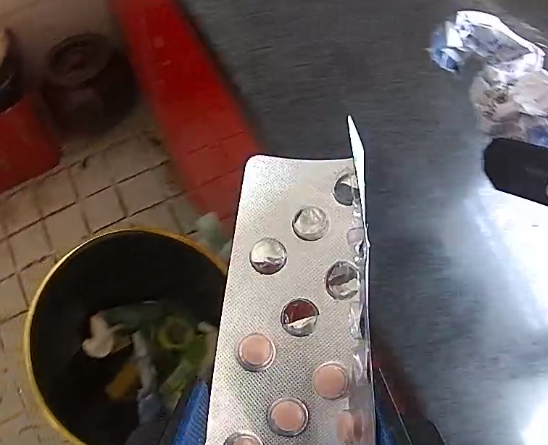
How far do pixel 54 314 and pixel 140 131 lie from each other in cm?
72.2

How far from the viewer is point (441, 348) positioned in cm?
18.6

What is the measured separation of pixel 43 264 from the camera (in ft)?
3.14

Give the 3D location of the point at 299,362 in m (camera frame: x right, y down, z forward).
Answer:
(0.007, 0.038, 0.120)

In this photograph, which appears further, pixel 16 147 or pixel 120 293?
pixel 16 147

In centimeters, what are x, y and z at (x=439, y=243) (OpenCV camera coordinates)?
(7.9, 0.9, 20.4)

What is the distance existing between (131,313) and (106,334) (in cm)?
5.4

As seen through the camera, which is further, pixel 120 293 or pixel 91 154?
pixel 91 154

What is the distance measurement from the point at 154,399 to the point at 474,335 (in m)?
0.52

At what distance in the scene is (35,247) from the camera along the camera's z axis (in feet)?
3.17

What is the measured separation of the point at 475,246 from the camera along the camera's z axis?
0.21 meters

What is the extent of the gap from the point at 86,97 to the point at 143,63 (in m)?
0.22

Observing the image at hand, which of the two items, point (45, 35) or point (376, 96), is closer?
point (376, 96)

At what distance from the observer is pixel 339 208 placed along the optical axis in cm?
14.3

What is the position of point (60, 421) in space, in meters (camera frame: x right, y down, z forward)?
(-0.227, 0.202, 0.397)

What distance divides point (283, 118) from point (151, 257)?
1.137 feet

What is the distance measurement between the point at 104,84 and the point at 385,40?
862 millimetres

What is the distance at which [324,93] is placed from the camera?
22.9 cm

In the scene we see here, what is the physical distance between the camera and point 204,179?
2.264 ft

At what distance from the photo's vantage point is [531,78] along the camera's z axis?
14.0cm

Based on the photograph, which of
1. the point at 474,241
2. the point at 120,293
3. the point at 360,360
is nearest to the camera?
the point at 360,360

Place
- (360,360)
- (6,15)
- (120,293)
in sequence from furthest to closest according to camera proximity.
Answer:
(6,15)
(120,293)
(360,360)

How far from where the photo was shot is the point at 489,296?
198mm
